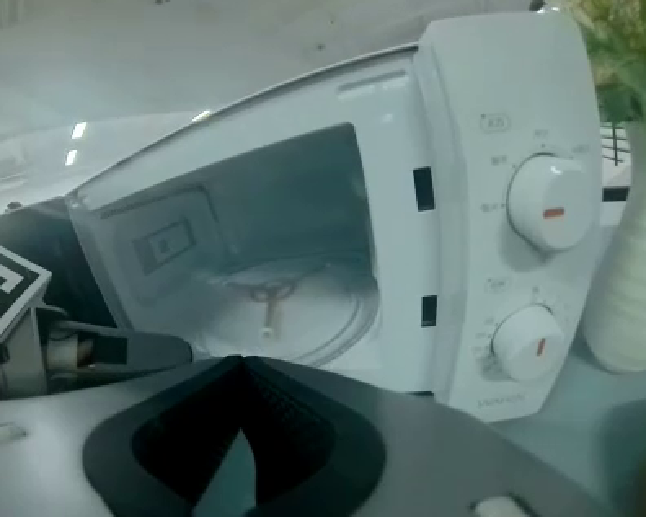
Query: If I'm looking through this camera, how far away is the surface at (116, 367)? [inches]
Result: about 4.6 inches
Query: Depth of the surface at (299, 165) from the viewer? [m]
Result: about 0.389 meters
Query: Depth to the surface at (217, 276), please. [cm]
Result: about 41.6 centimeters
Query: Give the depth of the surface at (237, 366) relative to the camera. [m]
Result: about 0.092 meters
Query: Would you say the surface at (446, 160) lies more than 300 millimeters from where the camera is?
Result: no
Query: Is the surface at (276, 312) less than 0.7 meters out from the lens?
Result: yes
